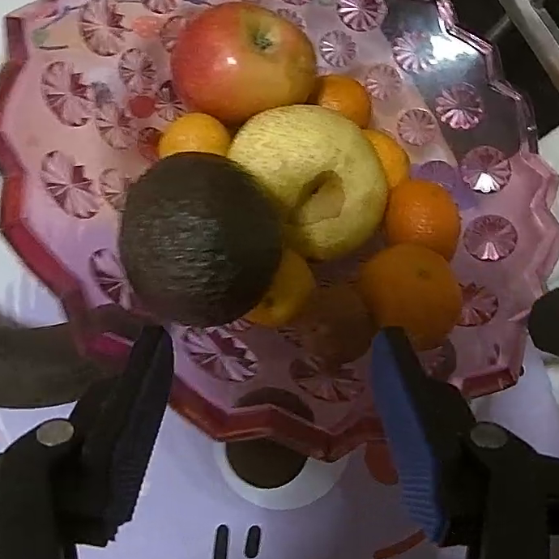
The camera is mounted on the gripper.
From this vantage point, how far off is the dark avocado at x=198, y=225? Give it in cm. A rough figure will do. 15 centimetres
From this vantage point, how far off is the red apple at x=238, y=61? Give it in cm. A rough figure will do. 21 centimetres
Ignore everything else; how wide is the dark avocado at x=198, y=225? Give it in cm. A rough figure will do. 5 centimetres
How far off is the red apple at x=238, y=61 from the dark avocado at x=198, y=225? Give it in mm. 100 millimetres
